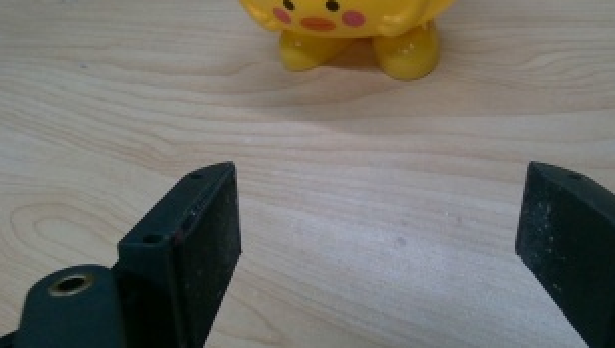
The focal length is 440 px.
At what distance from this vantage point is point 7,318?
194 millimetres

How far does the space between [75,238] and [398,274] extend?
153mm

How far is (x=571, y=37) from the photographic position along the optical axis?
19.5cm

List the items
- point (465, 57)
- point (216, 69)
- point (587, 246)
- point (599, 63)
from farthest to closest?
1. point (216, 69)
2. point (465, 57)
3. point (599, 63)
4. point (587, 246)

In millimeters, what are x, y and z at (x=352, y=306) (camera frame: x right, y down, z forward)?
(16, 45, 149)

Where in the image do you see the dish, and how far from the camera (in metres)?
(360, 11), 0.177 metres

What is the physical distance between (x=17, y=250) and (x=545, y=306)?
229mm

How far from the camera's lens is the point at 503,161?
0.541ft

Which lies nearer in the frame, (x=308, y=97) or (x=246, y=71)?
(x=308, y=97)

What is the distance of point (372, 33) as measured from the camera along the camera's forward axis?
0.190 meters

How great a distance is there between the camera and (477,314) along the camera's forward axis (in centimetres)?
13.4

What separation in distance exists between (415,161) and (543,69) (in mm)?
75

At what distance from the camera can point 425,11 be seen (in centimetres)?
17.5

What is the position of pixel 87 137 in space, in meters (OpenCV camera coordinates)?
(-0.125, -0.021, 0.261)

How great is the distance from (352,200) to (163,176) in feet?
0.325

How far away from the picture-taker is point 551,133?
0.543 ft

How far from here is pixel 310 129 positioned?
0.685 feet

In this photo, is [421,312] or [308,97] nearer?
[421,312]
